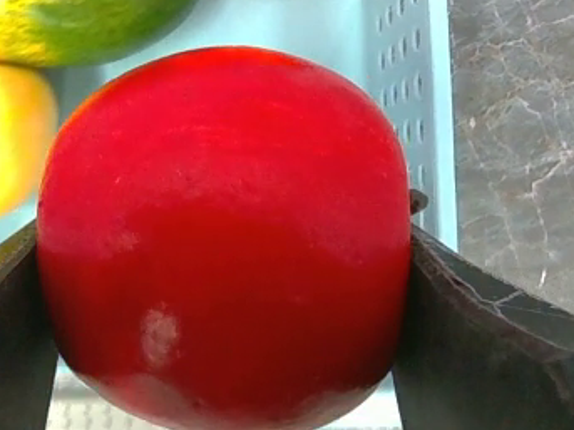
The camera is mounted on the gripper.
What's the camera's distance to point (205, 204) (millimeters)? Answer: 98
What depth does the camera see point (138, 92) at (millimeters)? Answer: 106
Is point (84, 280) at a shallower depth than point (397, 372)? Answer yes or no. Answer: Yes.
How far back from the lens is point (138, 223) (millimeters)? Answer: 99
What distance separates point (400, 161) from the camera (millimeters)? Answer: 117
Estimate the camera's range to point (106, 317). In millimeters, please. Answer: 104
